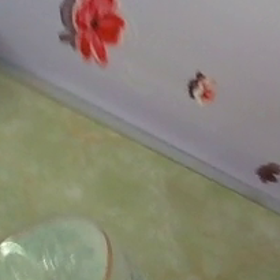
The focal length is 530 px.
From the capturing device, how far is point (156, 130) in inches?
29.04

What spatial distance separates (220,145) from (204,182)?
55 millimetres

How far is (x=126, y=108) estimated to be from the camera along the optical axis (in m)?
0.742

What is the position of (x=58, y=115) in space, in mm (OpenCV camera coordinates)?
(-103, -32, 720)

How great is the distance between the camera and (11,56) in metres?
0.781

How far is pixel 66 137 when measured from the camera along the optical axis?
27.45 inches

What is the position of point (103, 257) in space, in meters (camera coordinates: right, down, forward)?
(-0.011, 0.036, 0.167)

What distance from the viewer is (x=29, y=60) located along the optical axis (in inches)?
30.36

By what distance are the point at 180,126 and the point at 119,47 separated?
0.428 ft

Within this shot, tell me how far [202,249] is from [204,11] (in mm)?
275

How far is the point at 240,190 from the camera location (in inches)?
27.81

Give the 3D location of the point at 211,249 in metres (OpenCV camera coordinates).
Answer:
(0.084, 0.129, 0.625)

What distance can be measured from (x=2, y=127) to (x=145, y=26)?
0.214 metres

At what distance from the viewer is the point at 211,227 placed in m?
0.645

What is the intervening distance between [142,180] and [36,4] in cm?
26.0

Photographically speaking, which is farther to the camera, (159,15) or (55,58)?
(55,58)

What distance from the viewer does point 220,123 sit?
686 mm

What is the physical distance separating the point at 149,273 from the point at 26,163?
0.649 feet

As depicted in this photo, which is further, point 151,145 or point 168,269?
point 151,145

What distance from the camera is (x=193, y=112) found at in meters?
0.695
